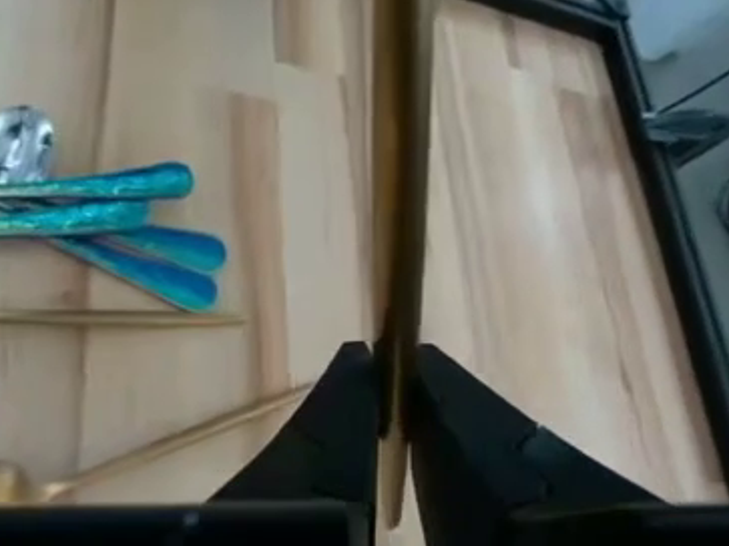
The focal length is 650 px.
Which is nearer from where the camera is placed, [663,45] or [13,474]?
[13,474]

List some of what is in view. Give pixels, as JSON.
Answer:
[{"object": "gold spoon", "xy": [402, 155]}]

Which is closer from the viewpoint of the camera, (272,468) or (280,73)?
(272,468)

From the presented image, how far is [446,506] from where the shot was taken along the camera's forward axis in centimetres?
8.3

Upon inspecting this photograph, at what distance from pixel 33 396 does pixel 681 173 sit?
7.085ft

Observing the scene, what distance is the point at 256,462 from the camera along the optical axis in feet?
0.22

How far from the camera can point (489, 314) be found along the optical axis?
0.39 m

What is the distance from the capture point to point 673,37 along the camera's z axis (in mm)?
2103

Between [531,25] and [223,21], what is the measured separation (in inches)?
10.31

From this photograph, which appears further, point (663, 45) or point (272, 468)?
point (663, 45)

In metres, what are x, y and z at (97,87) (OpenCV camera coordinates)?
(-0.135, -0.094, 0.321)

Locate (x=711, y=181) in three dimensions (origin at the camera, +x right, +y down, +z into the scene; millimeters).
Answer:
(1119, -295, 2132)

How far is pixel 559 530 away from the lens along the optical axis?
0.05 metres

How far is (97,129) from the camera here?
31.2cm

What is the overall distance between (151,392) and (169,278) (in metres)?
0.05

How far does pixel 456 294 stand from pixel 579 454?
0.31m

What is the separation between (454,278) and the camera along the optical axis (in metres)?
0.38

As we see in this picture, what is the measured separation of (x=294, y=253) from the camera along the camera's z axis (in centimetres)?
33.9
